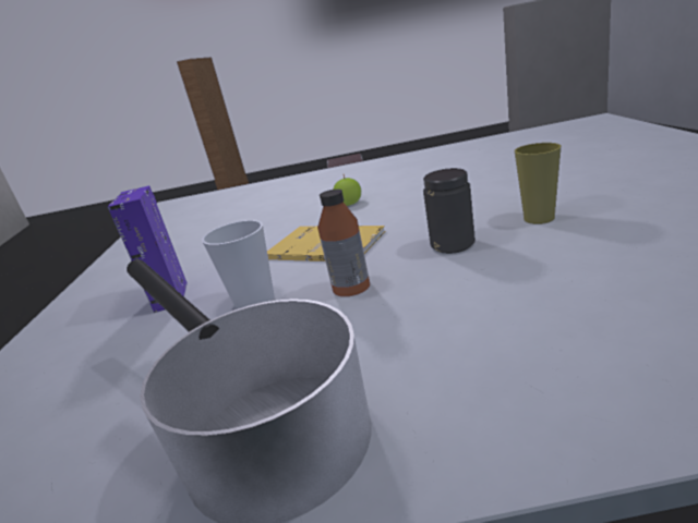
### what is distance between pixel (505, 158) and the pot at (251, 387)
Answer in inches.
33.2 inches

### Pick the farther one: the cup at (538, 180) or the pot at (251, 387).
the cup

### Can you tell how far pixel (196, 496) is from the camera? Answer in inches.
14.0 inches

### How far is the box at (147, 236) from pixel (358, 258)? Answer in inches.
11.6 inches

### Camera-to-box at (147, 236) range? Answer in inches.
26.2 inches

